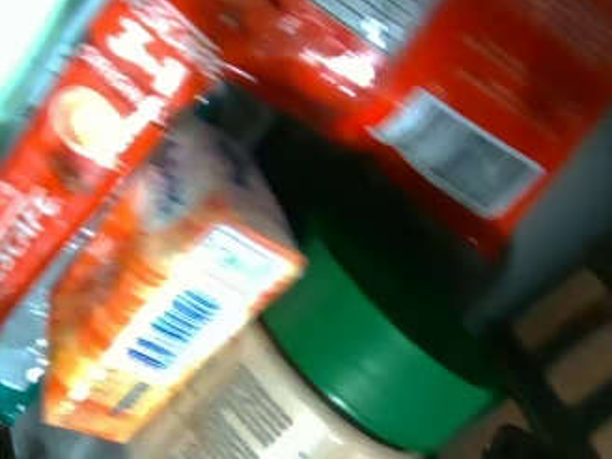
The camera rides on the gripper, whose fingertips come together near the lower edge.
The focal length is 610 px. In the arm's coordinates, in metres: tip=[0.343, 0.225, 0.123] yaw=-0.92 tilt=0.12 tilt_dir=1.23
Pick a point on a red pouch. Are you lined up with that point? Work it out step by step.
Red pouch: pixel (178, 17)
Going straight down, the gripper lands at: (253, 319)
Gap right in the picture ≈ -0.020 m
Gap up in the picture ≈ 0.065 m
Picture right, in the arm's axes = (cos(yaw), sin(yaw)) = (cos(-0.92), sin(-0.92)) = (0.606, -0.796)
Picture up, in the arm's axes = (-sin(yaw), cos(yaw)) = (0.796, 0.606)
Move = gap right · picture right + gap up · picture up = -0.020 · (0.606, -0.796) + 0.065 · (0.796, 0.606) = (0.040, 0.055) m
Goal = tip + move = (0.343, 0.225) + (0.040, 0.055) = (0.383, 0.280) m
Length of the move = √(0.040² + 0.055²) = 0.068 m
Lined up (within 0.02 m)? 0.068 ≥ 0.02, so no
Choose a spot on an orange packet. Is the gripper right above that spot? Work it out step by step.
Orange packet: pixel (191, 260)
Going straight down, the gripper lands at: (253, 319)
Gap right in the picture ≈ -0.013 m
Gap up in the picture ≈ 0.015 m
Picture right, in the arm's axes = (cos(yaw), sin(yaw)) = (cos(-0.92), sin(-0.92)) = (0.606, -0.796)
Picture up, in the arm's axes = (-sin(yaw), cos(yaw)) = (0.796, 0.606)
Move = gap right · picture right + gap up · picture up = -0.013 · (0.606, -0.796) + 0.015 · (0.796, 0.606) = (0.004, 0.019) m
Goal = tip + move = (0.343, 0.225) + (0.004, 0.019) = (0.347, 0.244) m
Length of the move = √(0.004² + 0.019²) = 0.019 m
Lined up (within 0.02 m)? 0.019 < 0.02, so yes
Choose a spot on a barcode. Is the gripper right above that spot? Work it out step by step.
Barcode: pixel (469, 165)
Going straight down, the gripper lands at: (253, 319)
Gap right in the picture ≈ 0.053 m
Gap up in the picture ≈ 0.030 m
Picture right, in the arm's axes = (cos(yaw), sin(yaw)) = (cos(-0.92), sin(-0.92)) = (0.606, -0.796)
Picture up, in the arm's axes = (-sin(yaw), cos(yaw)) = (0.796, 0.606)
Move = gap right · picture right + gap up · picture up = 0.053 · (0.606, -0.796) + 0.030 · (0.796, 0.606) = (0.056, -0.024) m
Goal = tip + move = (0.343, 0.225) + (0.056, -0.024) = (0.399, 0.201) m
Length of the move = √(0.056² + (-0.024)²) = 0.061 m
Lined up (within 0.02 m)? 0.061 ≥ 0.02, so no
